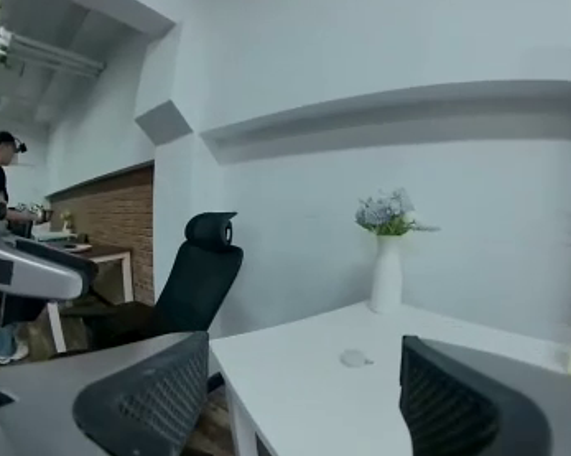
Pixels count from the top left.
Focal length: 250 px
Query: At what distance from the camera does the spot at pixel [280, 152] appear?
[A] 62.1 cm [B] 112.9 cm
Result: B
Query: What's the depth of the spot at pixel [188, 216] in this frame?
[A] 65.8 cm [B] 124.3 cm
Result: B
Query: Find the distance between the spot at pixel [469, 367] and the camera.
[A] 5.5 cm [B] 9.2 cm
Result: A
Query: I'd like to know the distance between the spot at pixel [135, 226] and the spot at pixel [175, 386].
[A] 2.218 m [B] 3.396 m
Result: A
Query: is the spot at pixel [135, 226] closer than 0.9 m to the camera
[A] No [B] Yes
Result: A
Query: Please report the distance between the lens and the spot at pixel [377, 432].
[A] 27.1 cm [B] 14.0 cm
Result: A
